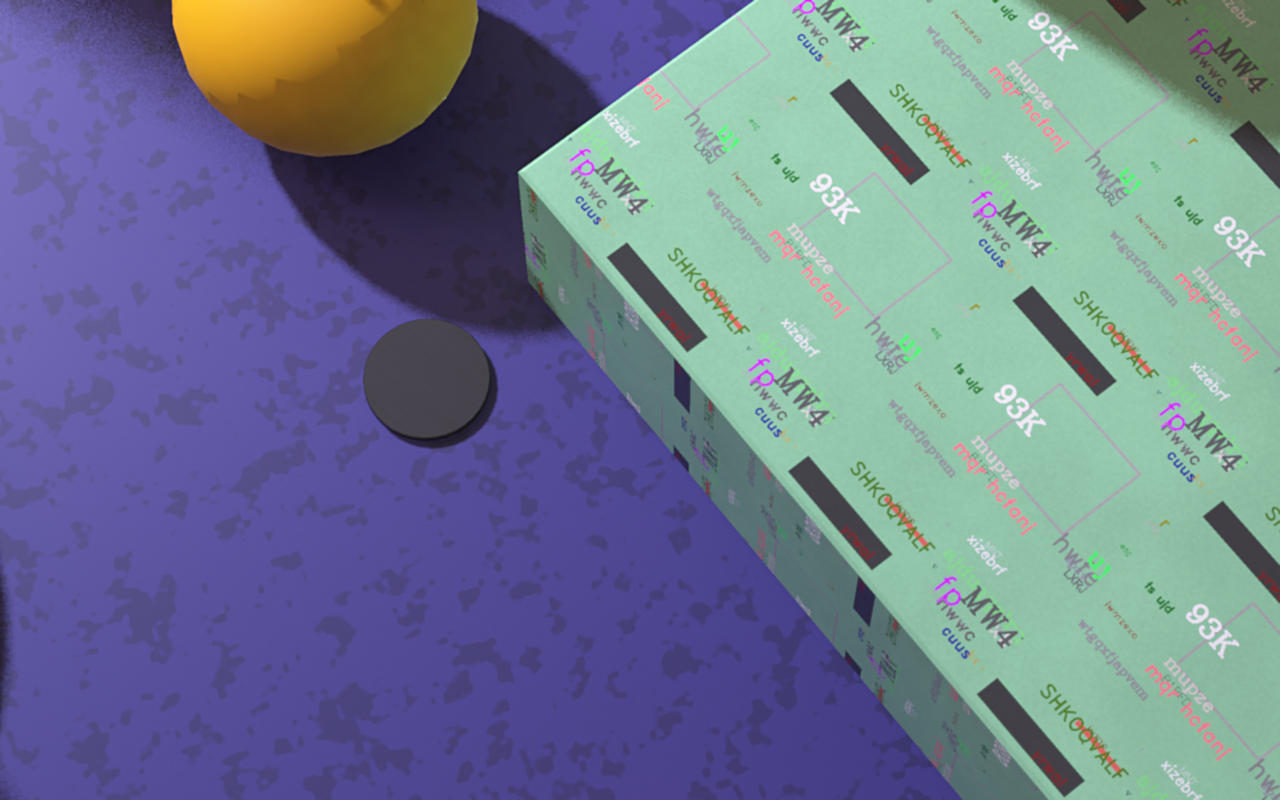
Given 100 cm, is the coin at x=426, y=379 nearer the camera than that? Yep
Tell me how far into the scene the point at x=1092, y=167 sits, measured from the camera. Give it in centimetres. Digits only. 70.2
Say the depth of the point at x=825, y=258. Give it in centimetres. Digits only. 69.6
